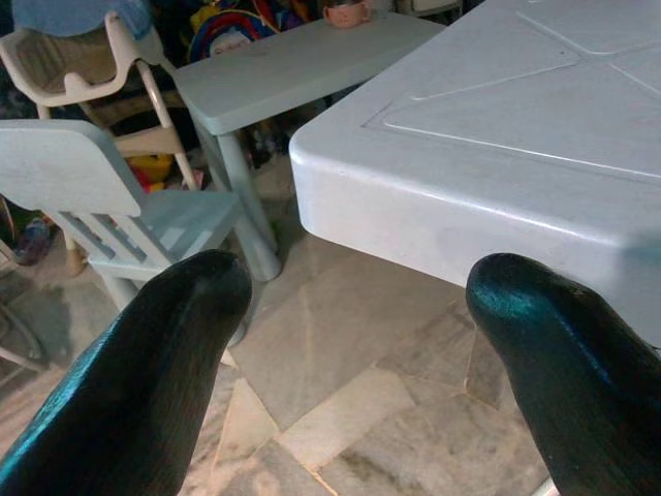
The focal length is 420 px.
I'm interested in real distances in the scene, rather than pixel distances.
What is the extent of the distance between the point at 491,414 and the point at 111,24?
132.0cm

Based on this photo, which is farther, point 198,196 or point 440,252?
point 198,196

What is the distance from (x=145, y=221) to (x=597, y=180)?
1041mm

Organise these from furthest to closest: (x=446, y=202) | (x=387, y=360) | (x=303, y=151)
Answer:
(x=387, y=360) > (x=303, y=151) > (x=446, y=202)

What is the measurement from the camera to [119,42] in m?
1.126

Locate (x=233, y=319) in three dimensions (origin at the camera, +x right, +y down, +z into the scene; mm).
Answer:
(-22, 16, 93)

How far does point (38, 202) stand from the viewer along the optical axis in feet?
2.611

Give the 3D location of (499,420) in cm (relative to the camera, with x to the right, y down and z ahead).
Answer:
(33.0, 34.2, 83.2)

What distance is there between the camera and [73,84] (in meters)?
1.173

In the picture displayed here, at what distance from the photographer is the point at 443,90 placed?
20.9cm

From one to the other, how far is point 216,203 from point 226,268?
982 mm

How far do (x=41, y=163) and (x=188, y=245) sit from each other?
0.312 m

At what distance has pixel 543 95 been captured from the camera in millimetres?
189

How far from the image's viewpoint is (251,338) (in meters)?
1.070

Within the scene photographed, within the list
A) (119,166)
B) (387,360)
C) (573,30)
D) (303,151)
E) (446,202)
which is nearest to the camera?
(446,202)

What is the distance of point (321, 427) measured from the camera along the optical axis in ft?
2.847

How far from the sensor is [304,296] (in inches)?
45.00

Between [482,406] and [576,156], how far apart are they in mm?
819

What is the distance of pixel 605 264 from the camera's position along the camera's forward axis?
0.119 meters

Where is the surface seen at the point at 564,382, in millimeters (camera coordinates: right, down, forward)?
(37, 22, 67)

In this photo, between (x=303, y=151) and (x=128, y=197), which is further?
(x=128, y=197)

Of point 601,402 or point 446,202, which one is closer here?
point 601,402

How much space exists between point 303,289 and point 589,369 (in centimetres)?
110.4
